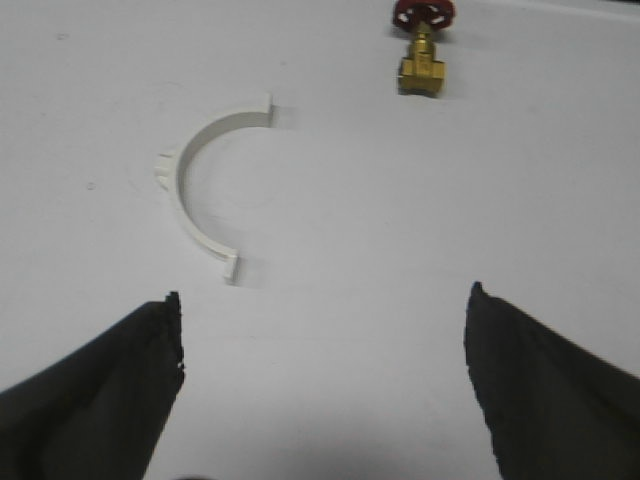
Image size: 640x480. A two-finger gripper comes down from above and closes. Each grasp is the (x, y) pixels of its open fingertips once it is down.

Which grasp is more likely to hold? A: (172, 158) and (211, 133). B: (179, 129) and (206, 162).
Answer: B

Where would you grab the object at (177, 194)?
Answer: [[163, 148], [205, 156]]

